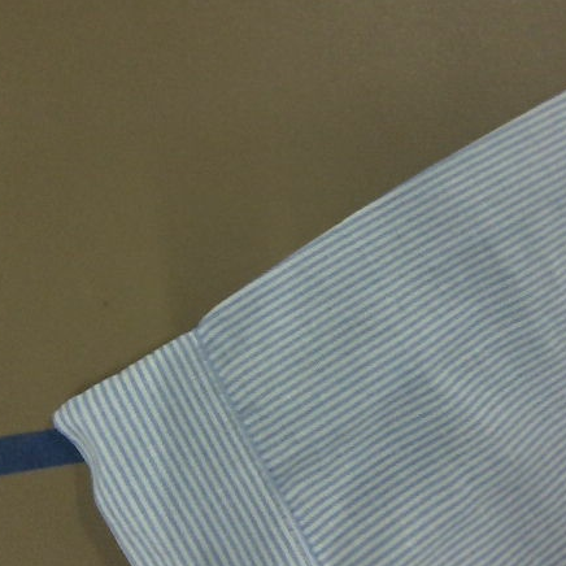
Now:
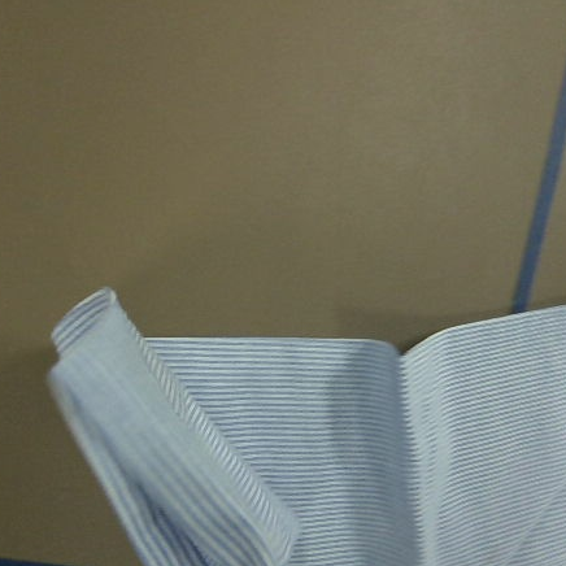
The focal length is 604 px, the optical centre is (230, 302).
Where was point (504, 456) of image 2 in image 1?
out of view
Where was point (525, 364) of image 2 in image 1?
out of view
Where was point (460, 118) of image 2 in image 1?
out of view
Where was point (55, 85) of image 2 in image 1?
out of view
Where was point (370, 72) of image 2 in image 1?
out of view
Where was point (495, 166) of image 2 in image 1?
out of view
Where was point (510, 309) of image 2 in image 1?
out of view
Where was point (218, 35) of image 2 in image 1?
out of view
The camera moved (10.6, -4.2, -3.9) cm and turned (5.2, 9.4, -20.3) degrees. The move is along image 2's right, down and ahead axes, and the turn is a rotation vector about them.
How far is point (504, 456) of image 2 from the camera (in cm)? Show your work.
Match in image 1: out of view, so can't triangulate
Depth by eye ≈ 29.9 cm
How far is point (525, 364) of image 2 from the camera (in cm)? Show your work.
Match in image 1: out of view, so can't triangulate
Depth by eye ≈ 30.3 cm
